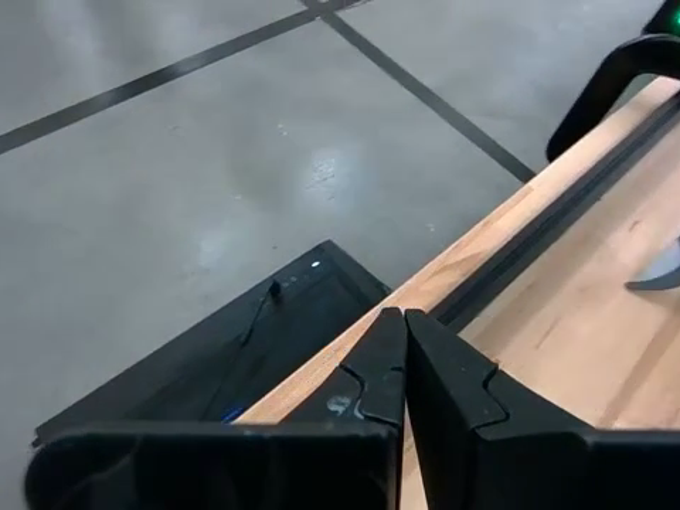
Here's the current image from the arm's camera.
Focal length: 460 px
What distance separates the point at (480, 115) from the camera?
The image puts the point at (480, 115) at a depth of 161 centimetres.
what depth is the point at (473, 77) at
Looking through the camera, the point at (473, 77) is about 172 centimetres away.
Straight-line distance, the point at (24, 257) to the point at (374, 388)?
distance from the point at (24, 257) to the point at (374, 388) is roughly 140 centimetres
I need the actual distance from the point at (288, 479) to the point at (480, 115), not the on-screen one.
distance from the point at (288, 479) to the point at (480, 115) is roughly 173 centimetres
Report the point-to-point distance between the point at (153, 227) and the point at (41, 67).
The vector from the point at (153, 227) to the point at (41, 67) has a length of 79 centimetres.
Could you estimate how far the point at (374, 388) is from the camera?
The point at (374, 388) appears at a camera distance of 7 centimetres.
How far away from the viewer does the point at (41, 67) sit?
The camera depth at the point at (41, 67) is 157 centimetres.
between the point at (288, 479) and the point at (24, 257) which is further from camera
Checking the point at (288, 479) against the point at (24, 257), the farther from the camera turns out to be the point at (24, 257).
